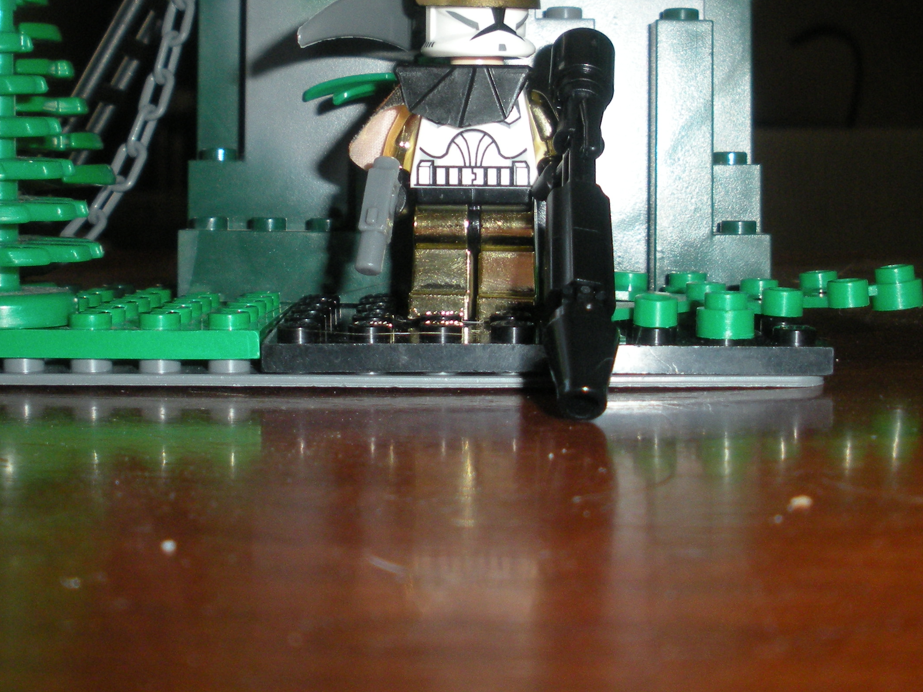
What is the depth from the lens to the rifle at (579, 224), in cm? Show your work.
Edges: (572, 29), (574, 417)
Physical size across the view ≈ 4.4 cm
Apparent size = √((574 - 572)² + (417 - 29)²) = 388 px
Focal length ≈ 1610 px
Depth = focal length × physical size / apparent size = 1610 × 4.4 / 388 = 18.3 cm
